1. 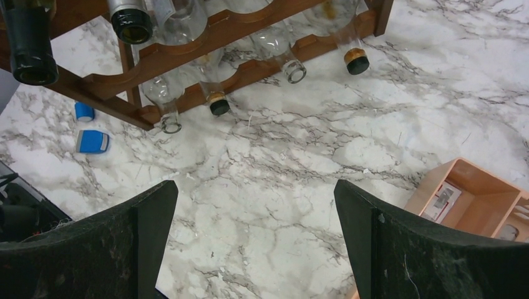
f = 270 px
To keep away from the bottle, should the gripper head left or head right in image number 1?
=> right
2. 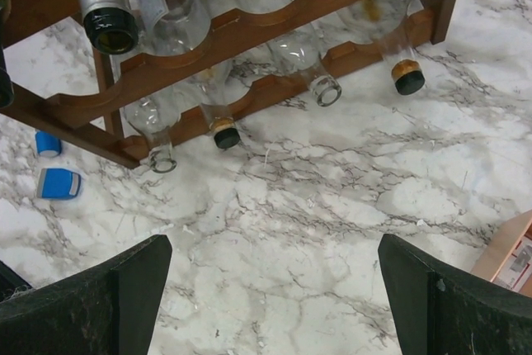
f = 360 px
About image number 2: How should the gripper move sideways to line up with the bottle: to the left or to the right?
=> left
